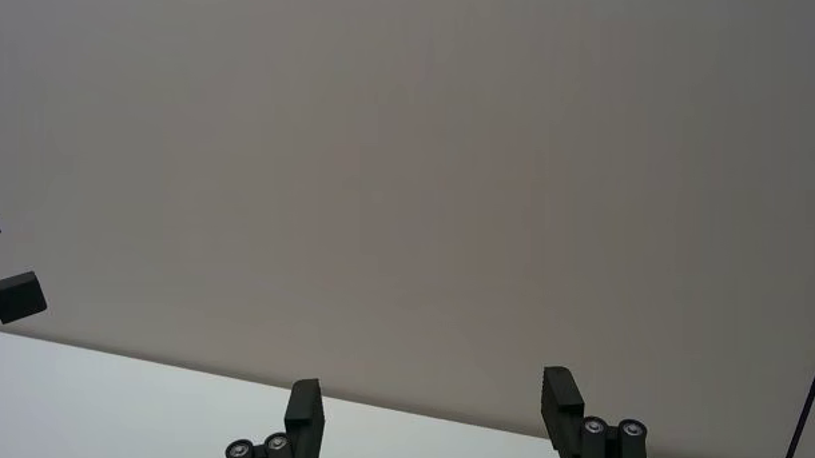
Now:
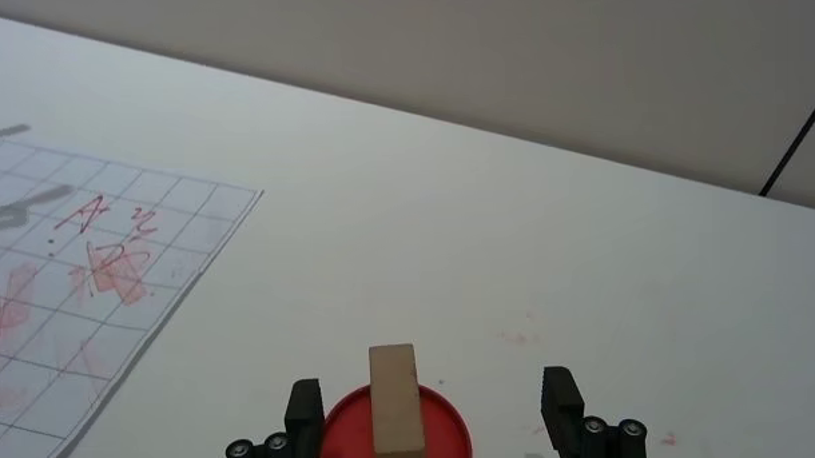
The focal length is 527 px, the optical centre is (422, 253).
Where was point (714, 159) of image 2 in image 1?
[726, 449]
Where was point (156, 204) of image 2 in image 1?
out of view
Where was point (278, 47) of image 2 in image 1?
[327, 371]
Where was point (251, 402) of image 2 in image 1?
out of view
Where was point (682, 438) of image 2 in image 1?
out of view
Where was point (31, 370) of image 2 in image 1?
out of view
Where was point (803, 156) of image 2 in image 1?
[805, 445]
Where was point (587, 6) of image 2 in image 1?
[592, 337]
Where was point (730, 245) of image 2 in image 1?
out of view
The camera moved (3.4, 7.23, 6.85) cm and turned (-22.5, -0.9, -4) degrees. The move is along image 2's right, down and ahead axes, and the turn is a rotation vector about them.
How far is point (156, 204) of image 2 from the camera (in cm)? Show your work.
Match in image 1: out of view, so can't triangulate
Estimated depth ≈ 32.0 cm
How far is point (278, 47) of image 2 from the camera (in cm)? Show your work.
Match in image 1: (327, 371)
Lens distortion: small
Corrected for the turn = (327, 371) rotated by (22.5, 0.9, 4) degrees = (336, 155)
Shift in y = 155 - 47 = 108 px
Pixels from centre = 155 - 253 = -98 px
Depth = (focal length * move down - pixels from centre * move ahead) / shift = (527 * 7.23 - (-98) * 6.85) / 108 = (3810.21 - (-671.3)) / 108 = 4481.51 / 108 = 41.5 cm
